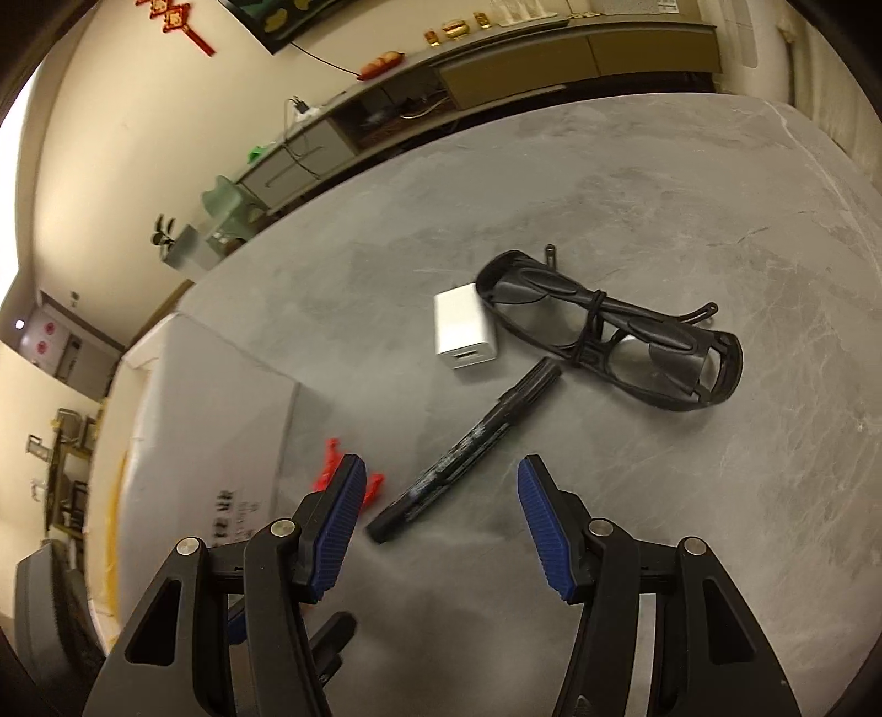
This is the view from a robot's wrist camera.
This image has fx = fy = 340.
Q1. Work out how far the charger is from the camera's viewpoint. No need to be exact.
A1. 19 centimeters

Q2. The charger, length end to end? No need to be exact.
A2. 5 centimeters

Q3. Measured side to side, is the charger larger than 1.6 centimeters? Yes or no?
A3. yes

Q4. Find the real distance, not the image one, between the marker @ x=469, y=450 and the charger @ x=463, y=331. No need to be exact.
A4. 6 centimeters

